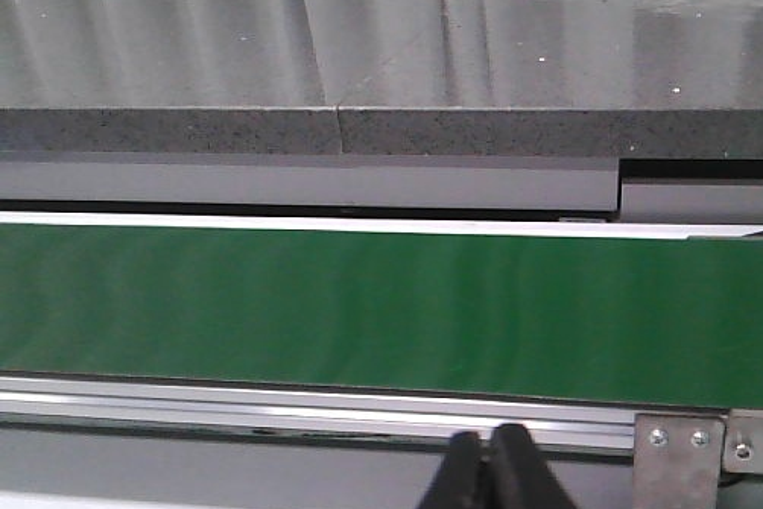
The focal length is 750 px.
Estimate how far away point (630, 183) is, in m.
0.60
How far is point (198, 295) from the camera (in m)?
0.38
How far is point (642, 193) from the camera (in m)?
0.60
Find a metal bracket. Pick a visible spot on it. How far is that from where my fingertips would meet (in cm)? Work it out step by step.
Where the fingertips would meet: pixel (500, 485), depth ≈ 11.7 cm
Metal bracket: pixel (677, 445), depth ≈ 29.0 cm
Forward = object depth − fingertip depth = 29.0 − 11.7 = 17.3 cm
Right of the fingertips ≈ 7.3 cm
Down from the fingertips ≈ 3.2 cm
Total distance = √(forward² + right² + down²) = √(17.3² + 7.3² + 3.2²) = 19.0 cm
